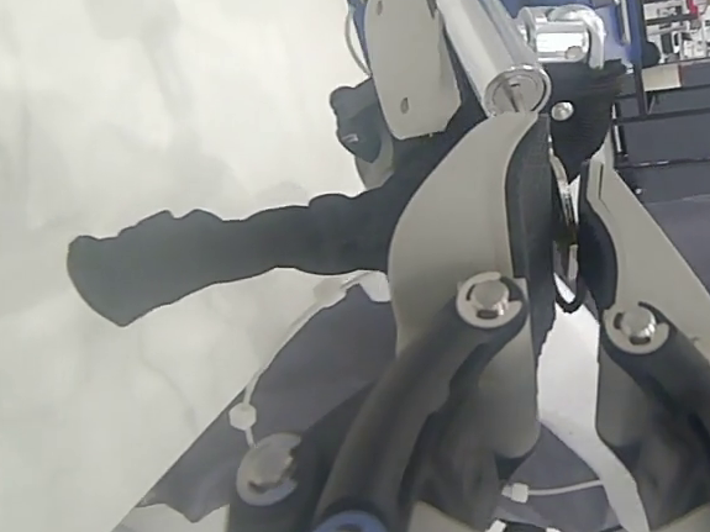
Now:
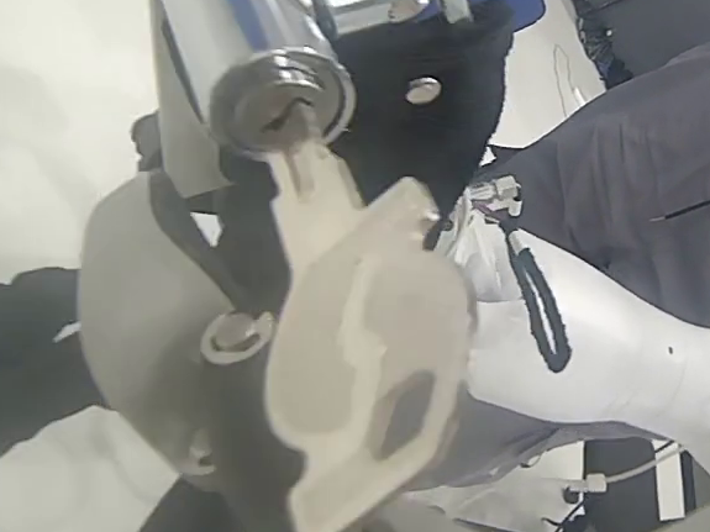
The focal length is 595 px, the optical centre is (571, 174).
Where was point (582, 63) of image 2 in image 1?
hidden
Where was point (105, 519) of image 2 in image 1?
[132, 321]
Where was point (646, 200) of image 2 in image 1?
hidden
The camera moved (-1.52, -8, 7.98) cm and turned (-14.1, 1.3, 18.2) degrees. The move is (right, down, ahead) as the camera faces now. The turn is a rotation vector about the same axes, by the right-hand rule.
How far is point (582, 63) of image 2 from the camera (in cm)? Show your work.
Match in image 1: hidden, so can't triangulate
Depth ≈ 459.4 cm
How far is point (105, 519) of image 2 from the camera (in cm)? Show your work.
Match in image 1: (132, 321)
Lens distortion: too large to triangulate
Depth ≈ 25.3 cm
